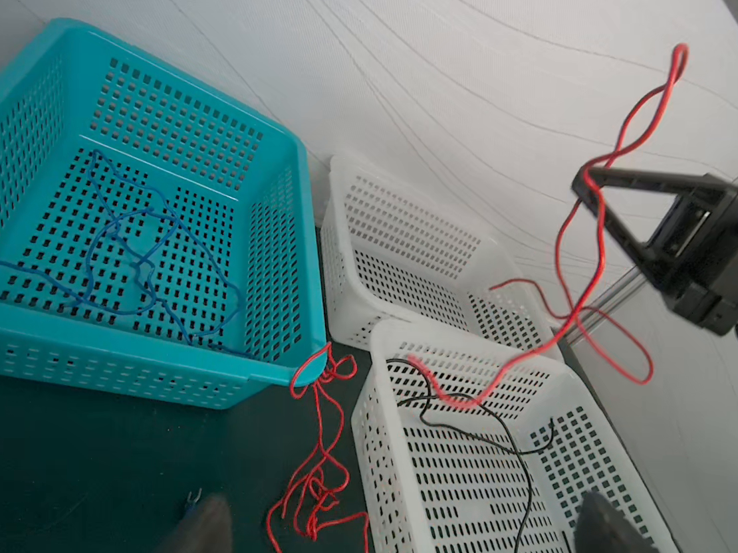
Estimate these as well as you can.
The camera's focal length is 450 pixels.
Prompt: Say whether the teal basket at (90,238) is less than 70 cm from the pincer tips.
Response: Yes.

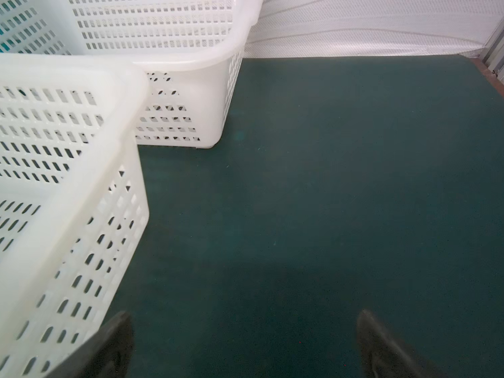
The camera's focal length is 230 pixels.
Prompt: Say whether the white basket at (8,115) is less than 50 cm from the pincer tips.
Response: Yes.

